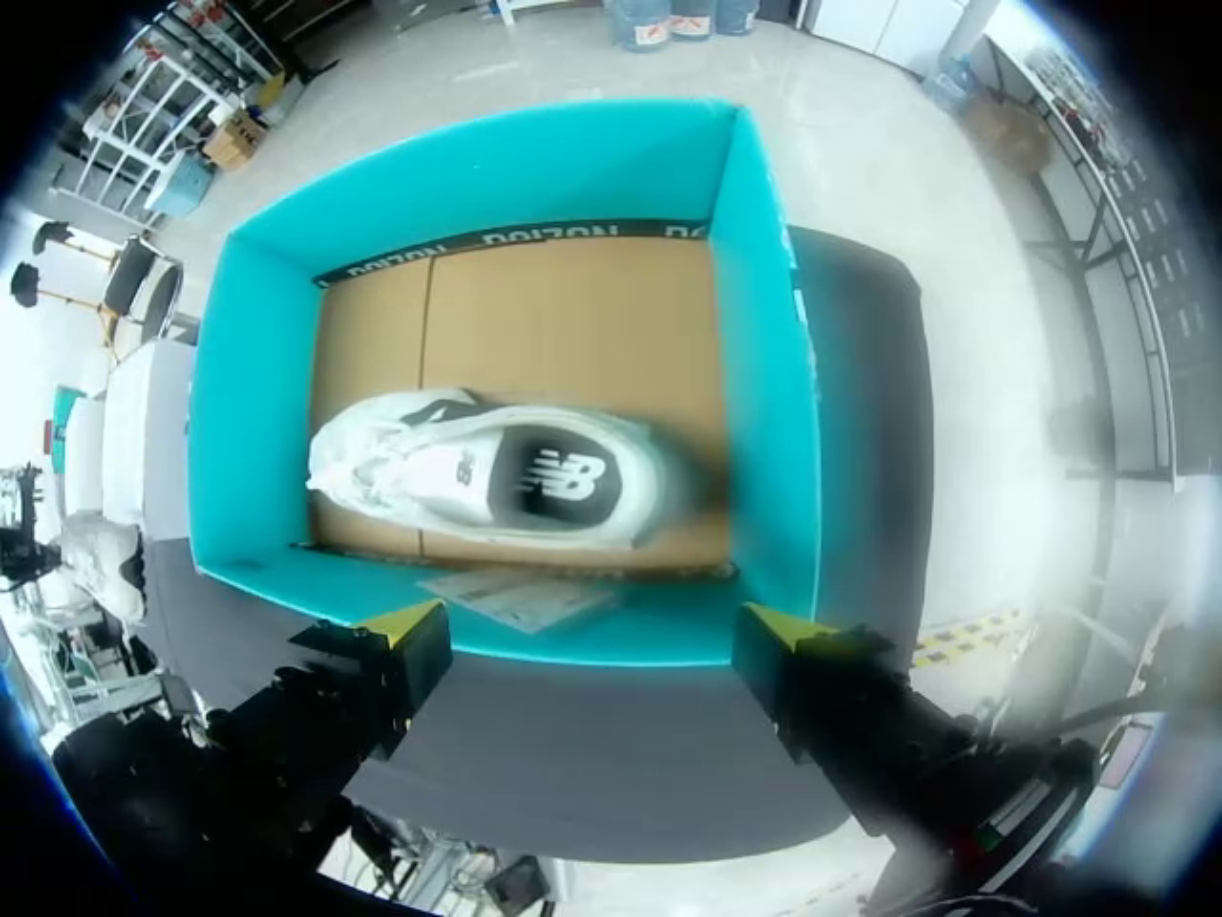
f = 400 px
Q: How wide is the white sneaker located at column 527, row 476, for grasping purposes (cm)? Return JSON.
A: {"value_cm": 8.0}
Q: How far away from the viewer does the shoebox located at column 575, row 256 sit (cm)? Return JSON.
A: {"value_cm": 30.6}
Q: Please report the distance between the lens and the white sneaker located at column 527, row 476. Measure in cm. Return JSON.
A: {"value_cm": 25.4}
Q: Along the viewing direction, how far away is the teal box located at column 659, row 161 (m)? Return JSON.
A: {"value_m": 0.205}
